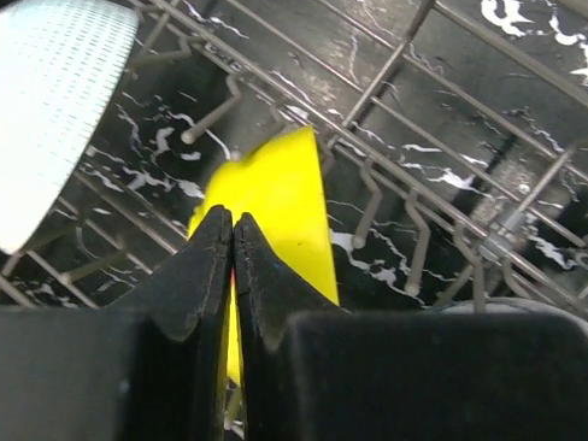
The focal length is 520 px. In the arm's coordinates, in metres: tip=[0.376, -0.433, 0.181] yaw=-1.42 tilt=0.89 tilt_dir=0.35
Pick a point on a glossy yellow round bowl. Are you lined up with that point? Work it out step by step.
Glossy yellow round bowl: pixel (269, 184)
Going straight down, the gripper lands at: (299, 185)
Offset right in the image ≈ 0.006 m (measured parallel to the ground, though from here the point appears left of the landing spot)
Offset up in the image ≈ 0.008 m
Image right, in the arm's axes = (cos(yaw), sin(yaw)) = (cos(-1.42), sin(-1.42)) = (0.150, -0.989)
Image up, in the arm's axes = (-sin(yaw), cos(yaw)) = (0.989, 0.150)
Move = offset right × image right + offset up × image up = 0.006 × (0.150, -0.989) + 0.008 × (0.989, 0.150) = (0.009, -0.005) m
Target = tip + move = (0.376, -0.433) + (0.009, -0.005) = (0.385, -0.438) m
Distance to move = √(0.009² + (-0.005)²) = 0.010 m
Lined up (within 0.02 m)? 0.010 < 0.02, so yes
